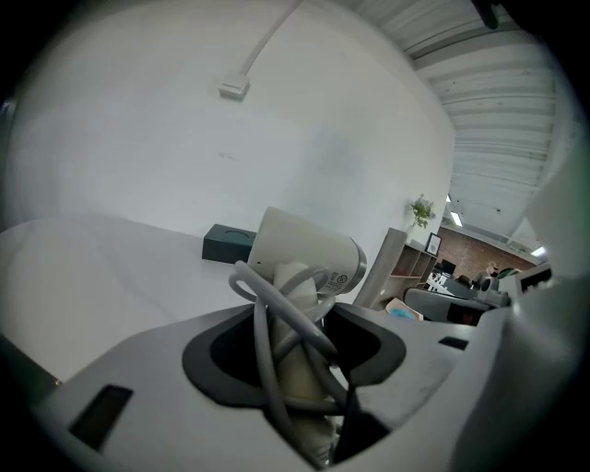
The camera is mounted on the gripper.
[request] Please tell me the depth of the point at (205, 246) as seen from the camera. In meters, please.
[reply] 0.344 meters
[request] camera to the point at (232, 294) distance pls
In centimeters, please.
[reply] 28.3 centimeters
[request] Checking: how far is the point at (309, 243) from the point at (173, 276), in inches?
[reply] 12.9 inches
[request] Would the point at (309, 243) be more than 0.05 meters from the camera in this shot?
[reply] yes
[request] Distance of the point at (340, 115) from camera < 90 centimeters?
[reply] yes
